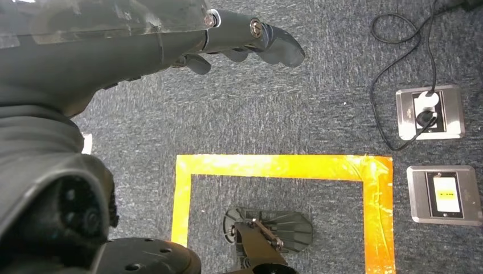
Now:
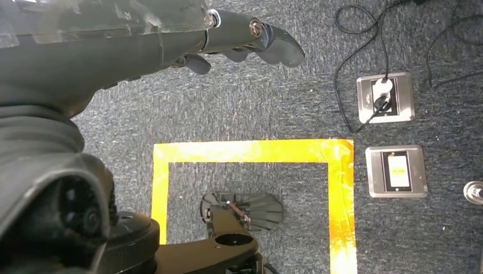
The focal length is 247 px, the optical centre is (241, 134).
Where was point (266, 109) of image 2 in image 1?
[295, 122]
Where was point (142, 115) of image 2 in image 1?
[165, 124]
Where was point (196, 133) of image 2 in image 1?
[221, 145]
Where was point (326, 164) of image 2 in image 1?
[361, 183]
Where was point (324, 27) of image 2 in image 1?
[359, 37]
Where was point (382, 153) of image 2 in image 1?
[426, 174]
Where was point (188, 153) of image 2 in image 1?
[211, 165]
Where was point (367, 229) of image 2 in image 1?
[409, 257]
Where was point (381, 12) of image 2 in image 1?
[423, 21]
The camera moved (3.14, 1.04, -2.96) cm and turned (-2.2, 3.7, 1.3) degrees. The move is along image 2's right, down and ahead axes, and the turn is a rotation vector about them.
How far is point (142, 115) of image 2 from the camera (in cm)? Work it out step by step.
Match in image 1: (165, 124)
Lens distortion: small
With the camera's turn undone = (165, 124) rotated by (2.2, -3.7, -1.3) degrees = (147, 116)
Disparity in x = 147 - 142 = 5 px, too small to triangulate
Depth by eye ≈ 87.5 cm
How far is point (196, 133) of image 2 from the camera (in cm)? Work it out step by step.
Match in image 1: (221, 145)
Lens distortion: small
With the camera's turn undone = (221, 145) rotated by (2.2, -3.7, -1.3) degrees = (205, 136)
Disparity in x = 205 - 196 = 9 px, too small to triangulate
Depth by eye ≈ 78.5 cm
